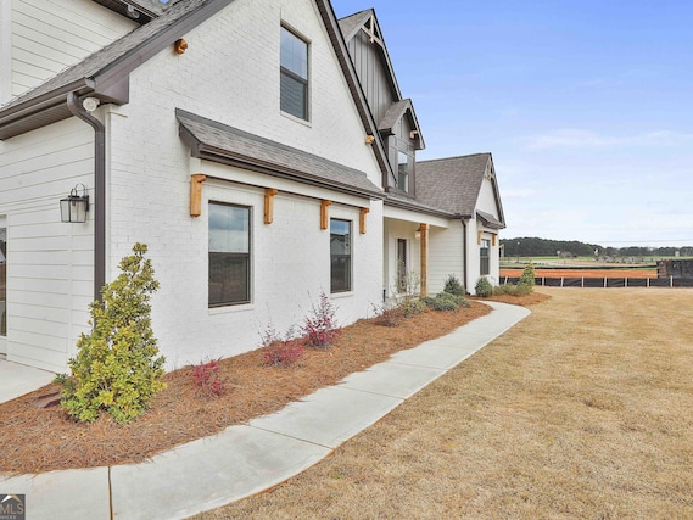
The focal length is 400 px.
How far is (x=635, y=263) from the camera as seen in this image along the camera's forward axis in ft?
155

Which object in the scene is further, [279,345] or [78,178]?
[279,345]

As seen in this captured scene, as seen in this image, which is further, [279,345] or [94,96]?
[279,345]

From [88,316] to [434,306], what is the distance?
31.3 ft

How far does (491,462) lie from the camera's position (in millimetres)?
3434

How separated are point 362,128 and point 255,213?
493 centimetres

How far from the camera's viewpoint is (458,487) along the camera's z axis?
304 cm

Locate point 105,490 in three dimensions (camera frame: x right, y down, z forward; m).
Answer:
(-1.76, 1.68, 2.88)

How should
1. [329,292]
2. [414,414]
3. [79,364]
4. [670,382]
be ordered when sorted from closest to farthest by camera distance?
1. [79,364]
2. [414,414]
3. [670,382]
4. [329,292]

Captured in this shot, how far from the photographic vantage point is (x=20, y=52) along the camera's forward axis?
6.02m

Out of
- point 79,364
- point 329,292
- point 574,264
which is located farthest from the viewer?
point 574,264

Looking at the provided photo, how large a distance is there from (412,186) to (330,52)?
26.4 feet

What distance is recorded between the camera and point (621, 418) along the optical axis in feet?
14.7

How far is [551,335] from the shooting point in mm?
9410

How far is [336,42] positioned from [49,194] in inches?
268

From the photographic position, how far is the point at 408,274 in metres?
16.1

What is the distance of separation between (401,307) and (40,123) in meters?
8.69

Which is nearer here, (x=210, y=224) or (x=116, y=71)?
(x=116, y=71)

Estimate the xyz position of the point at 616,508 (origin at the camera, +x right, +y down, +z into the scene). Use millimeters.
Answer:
(1862, 1713, 2812)

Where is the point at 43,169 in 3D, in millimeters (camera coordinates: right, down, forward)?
(-4307, -1279, 5600)

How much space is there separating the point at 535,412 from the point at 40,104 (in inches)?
279

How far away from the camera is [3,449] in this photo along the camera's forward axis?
3.33 m

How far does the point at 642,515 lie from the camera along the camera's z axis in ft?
8.98
